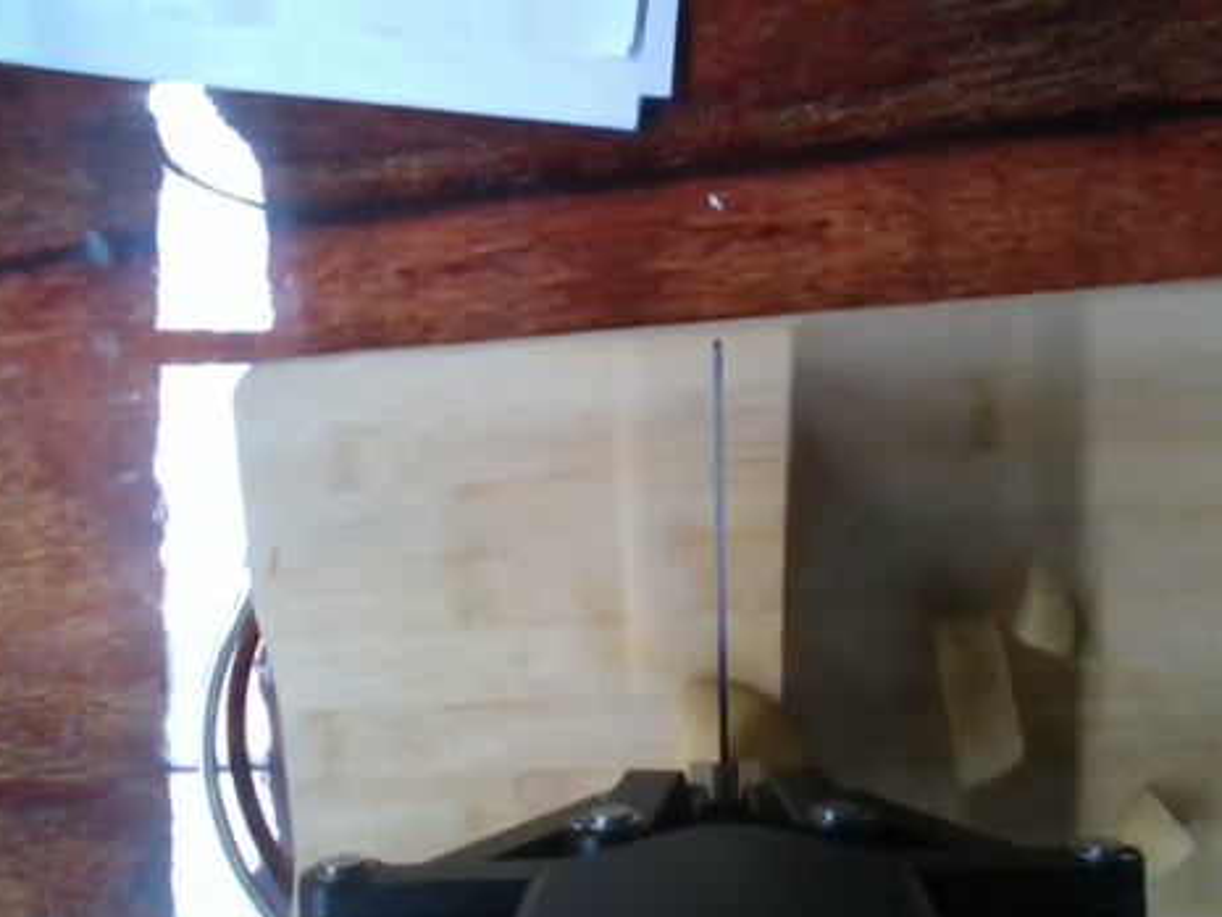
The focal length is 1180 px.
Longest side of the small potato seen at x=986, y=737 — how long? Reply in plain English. Lengthwise, the small potato seen at x=986, y=737 comes in at around 4.0 cm.
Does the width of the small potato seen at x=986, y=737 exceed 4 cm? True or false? False
